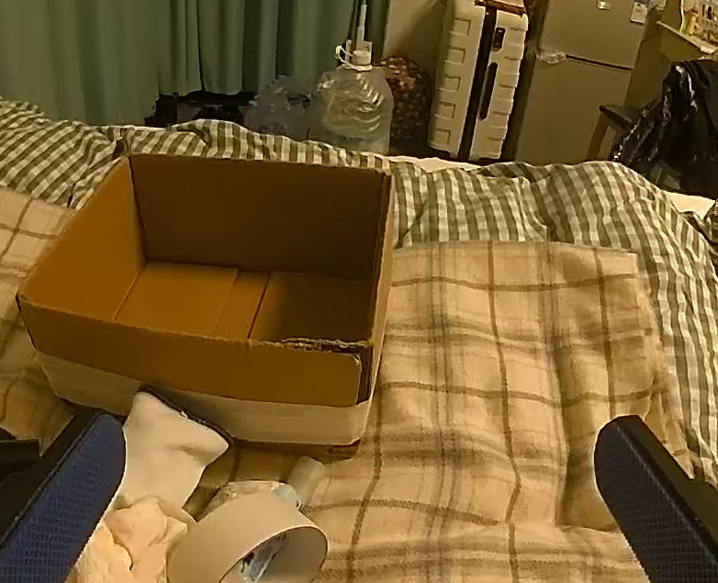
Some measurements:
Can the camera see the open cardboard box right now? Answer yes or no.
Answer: yes
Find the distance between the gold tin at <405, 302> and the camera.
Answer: This photo doesn't show any gold tin.
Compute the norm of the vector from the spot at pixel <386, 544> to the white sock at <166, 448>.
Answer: 13.7 centimeters
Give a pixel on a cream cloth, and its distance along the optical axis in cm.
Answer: <116, 581>, 21.6 centimeters
